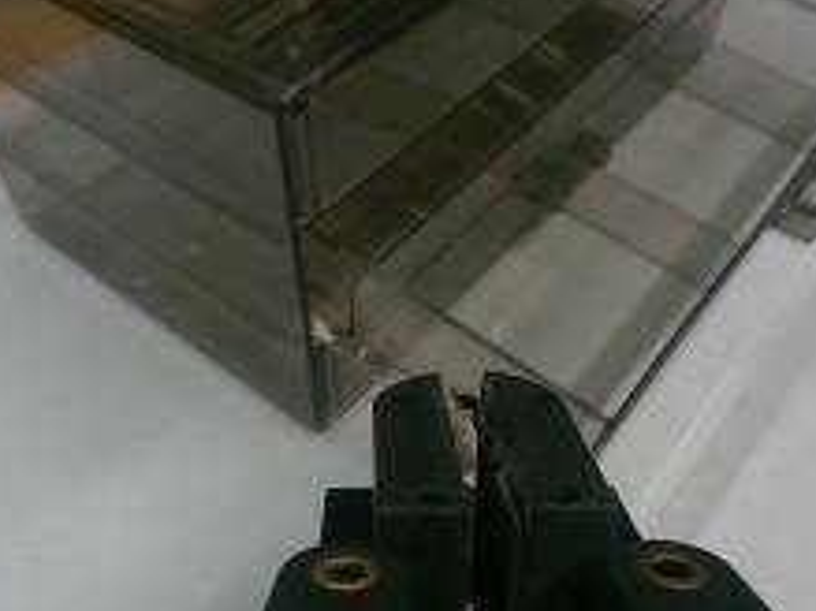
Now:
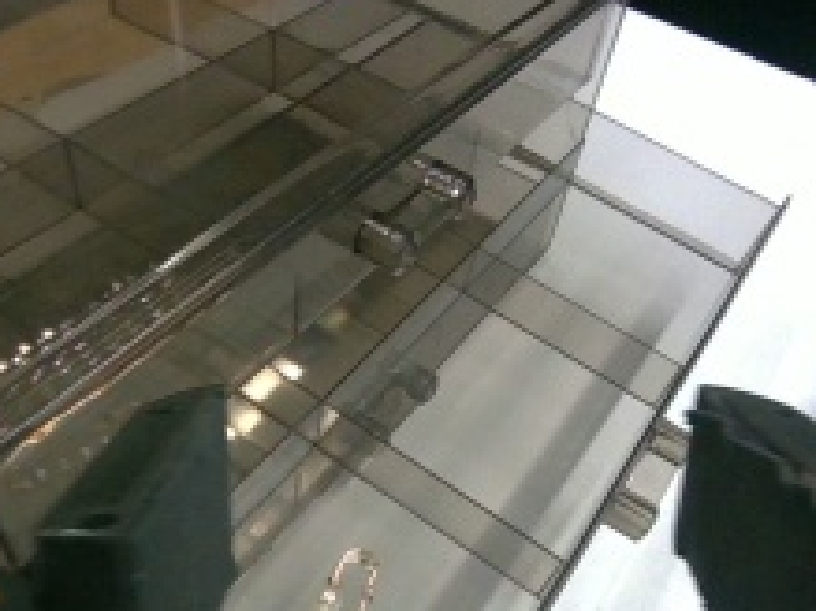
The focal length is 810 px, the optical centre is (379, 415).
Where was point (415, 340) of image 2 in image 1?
[595, 103]
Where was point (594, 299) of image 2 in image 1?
[751, 95]
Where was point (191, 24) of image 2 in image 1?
out of view
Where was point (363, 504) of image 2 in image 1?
[543, 261]
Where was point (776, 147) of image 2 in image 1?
out of view
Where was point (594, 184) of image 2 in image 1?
out of view
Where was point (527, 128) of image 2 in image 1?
out of view
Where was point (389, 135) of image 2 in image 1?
out of view
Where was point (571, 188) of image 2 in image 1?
out of view
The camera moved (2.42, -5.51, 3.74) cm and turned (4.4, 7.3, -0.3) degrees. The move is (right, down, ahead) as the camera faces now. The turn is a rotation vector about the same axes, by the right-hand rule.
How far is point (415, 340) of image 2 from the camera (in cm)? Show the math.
Same point in image 1: (595, 103)
Lens distortion: small
Without the rotation = (595, 103) rotated by (-4.4, -7.3, 0.3) degrees = (485, 180)
Shift in y = 180 - 340 = -160 px
Pixels from centre = 180 - 415 = -235 px
Depth = (focal length * move down - pixels from centre * move ahead) / shift = (810 * (-5.51) - (-235) * 3.74) / (-160) = (-4463.1 - (-878.9)) / (-160) = -3584.2 / (-160) = 22.4 cm
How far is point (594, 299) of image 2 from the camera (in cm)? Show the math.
Same point in image 1: (751, 95)
Lens distortion: small
Without the rotation = (751, 95) rotated by (-4.4, -7.3, 0.3) degrees = (626, 180)
Shift in y = 180 - 299 = -119 px
Pixels from centre = 180 - 415 = -235 px
Depth = (focal length * move down - pixels from centre * move ahead) / shift = (810 * (-5.51) - (-235) * 3.74) / (-119) = (-4463.1 - (-878.9)) / (-119) = -3584.2 / (-119) = 30.1 cm
